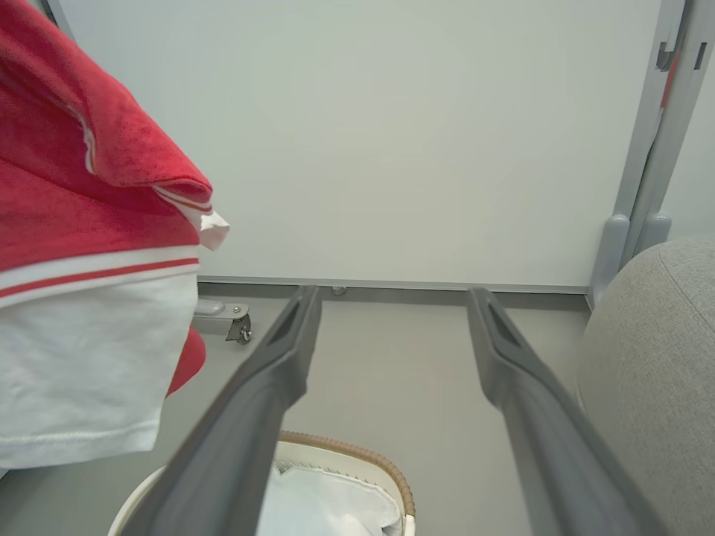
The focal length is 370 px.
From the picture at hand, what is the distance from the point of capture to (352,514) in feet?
1.46

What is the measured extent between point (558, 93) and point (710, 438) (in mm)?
490

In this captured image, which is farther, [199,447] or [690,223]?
[690,223]

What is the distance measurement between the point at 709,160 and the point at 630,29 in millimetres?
245

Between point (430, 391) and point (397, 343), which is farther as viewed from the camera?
point (397, 343)

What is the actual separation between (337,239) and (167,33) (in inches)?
18.20

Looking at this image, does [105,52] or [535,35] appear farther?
[105,52]

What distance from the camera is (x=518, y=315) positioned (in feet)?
2.51

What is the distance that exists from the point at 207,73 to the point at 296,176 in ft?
0.75

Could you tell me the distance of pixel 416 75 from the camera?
564 millimetres

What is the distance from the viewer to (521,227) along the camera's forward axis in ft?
2.16

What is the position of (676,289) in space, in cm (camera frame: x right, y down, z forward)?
(29.7, 2.1, 31.6)

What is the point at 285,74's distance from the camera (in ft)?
2.00

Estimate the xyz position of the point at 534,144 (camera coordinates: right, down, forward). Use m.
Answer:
(0.289, -0.203, 0.576)

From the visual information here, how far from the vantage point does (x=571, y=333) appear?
698mm

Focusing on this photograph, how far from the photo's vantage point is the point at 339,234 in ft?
2.51

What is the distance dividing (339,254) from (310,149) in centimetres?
22.9

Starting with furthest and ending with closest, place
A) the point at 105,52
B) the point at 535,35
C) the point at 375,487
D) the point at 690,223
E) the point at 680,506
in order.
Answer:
the point at 105,52
the point at 690,223
the point at 535,35
the point at 375,487
the point at 680,506

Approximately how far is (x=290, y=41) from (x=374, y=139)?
0.20m

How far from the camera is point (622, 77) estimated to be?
19.56 inches

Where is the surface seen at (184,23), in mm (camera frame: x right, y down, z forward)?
(-284, -402, 602)

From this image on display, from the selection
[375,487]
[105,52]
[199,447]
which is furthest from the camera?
[105,52]

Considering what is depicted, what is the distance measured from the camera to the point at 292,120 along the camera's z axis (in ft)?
2.15
